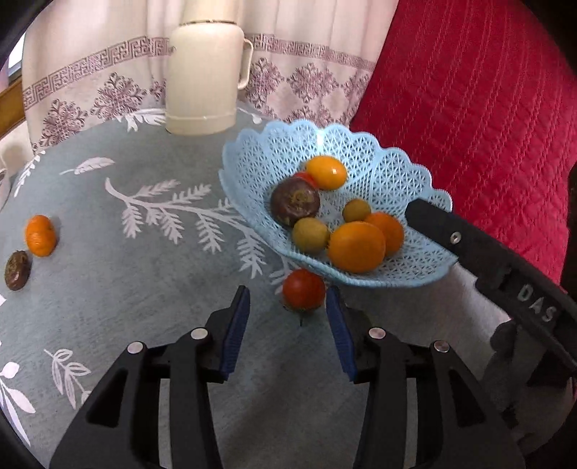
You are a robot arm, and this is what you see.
Checking: how far is pixel (429, 376) from my camera right now?
Approx. 0.053 m.
How far away does pixel (256, 414) sit from the point where this was shot?
Approx. 0.090 m.
Less than 0.17 m from the camera: is that where pixel (212, 61) is? Answer yes or no.
No.
What depth would a depth sensor at the camera report for pixel (330, 130)?
Approx. 0.243 m.
In this picture, how far from the camera is pixel (226, 91)?
Approx. 0.281 m.
Can you estimate how far pixel (439, 327) is from pixel (330, 130)?
Approx. 0.238 m.
If I'm looking through this camera, how far away is pixel (232, 208)?
Approx. 0.196 m.
